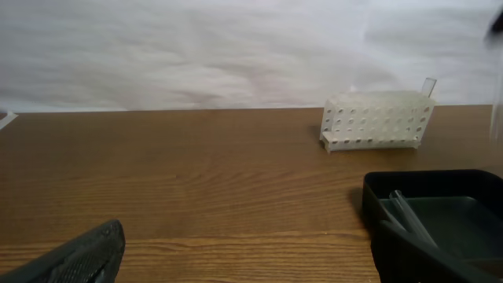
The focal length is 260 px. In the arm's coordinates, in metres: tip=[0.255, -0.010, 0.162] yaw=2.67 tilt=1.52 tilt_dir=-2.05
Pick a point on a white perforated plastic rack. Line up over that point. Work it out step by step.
White perforated plastic rack: at (372, 120)
Where the gripper would land: below the image
Offset right in the image ≈ 0.202 m
Offset up in the image ≈ 0.356 m
Image right, in the arm's axes = (cos(yaw), sin(yaw)) = (cos(2.67), sin(2.67)) = (-0.891, 0.454)
Image up, in the arm's axes = (-sin(yaw), cos(yaw)) = (-0.454, -0.891)
Move = offset right × image right + offset up × image up = 0.202 × (-0.891, 0.454) + 0.356 × (-0.454, -0.891) = (-0.342, -0.225) m
New position = tip + move = (0.255, -0.010) + (-0.342, -0.225) = (-0.087, -0.235) m
Length of the move = √((-0.342)² + (-0.225)²) = 0.409 m
Lined up before moving (within 0.02 m)? 0.409 ≥ 0.02, so no
